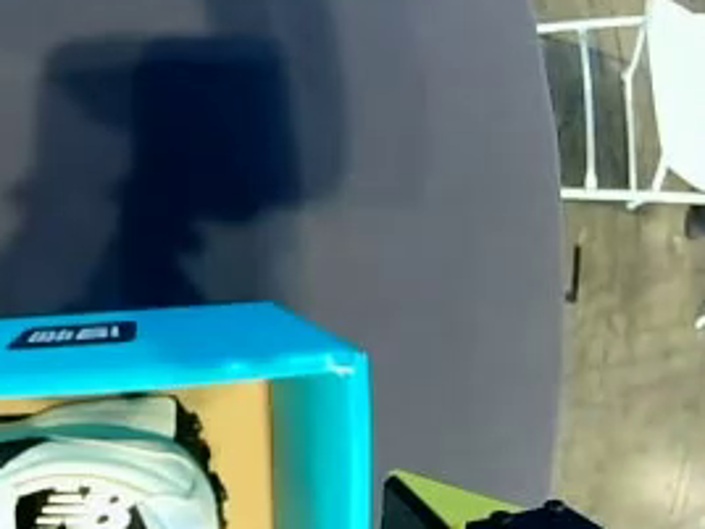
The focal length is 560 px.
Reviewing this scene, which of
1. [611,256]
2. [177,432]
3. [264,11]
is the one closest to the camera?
[177,432]

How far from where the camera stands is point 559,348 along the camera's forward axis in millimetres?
420

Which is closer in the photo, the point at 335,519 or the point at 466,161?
the point at 335,519

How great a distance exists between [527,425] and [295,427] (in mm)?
219

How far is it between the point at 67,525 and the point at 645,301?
5.670ft

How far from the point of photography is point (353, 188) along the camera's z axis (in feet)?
1.140

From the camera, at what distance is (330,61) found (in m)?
0.339

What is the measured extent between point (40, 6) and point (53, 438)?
0.828 feet

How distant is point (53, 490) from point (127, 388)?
133 mm

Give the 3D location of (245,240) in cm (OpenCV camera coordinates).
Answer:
(-6.3, -1.4, 32.4)

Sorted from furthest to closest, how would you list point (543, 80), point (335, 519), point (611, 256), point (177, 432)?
1. point (611, 256)
2. point (543, 80)
3. point (177, 432)
4. point (335, 519)

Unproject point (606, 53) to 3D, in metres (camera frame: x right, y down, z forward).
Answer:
(0.812, -0.610, 1.488)

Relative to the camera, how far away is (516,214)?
39.7 cm

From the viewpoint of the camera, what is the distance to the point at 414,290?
36.6cm

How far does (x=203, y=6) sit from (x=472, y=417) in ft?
1.083

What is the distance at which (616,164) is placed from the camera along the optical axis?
1509 mm

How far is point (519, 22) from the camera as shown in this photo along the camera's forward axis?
1.302 feet

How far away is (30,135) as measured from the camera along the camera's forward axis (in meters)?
0.274

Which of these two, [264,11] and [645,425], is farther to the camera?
[645,425]

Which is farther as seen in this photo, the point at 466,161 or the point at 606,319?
the point at 606,319

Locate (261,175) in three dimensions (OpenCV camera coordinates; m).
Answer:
(-0.053, -0.053, 0.326)

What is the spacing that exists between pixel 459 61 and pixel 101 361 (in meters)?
0.312

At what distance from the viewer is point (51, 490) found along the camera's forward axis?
244 millimetres
